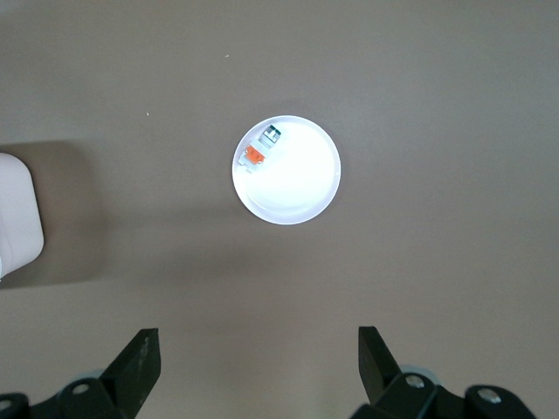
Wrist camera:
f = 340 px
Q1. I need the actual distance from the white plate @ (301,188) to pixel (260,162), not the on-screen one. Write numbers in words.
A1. Nine centimetres

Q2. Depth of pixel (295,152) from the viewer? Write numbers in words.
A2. Fifty-eight centimetres

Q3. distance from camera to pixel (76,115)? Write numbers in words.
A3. Fifty-eight centimetres

